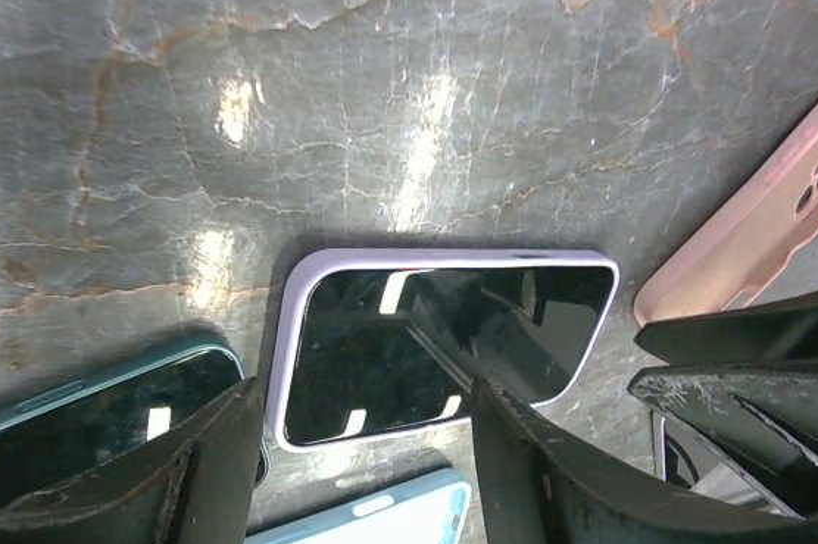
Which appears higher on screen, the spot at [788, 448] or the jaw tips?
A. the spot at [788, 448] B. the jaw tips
B.
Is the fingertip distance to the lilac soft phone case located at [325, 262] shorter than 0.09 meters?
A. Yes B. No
A.
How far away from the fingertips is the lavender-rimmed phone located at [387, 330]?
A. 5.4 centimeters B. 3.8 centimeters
A.
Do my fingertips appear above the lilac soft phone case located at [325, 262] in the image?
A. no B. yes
A.
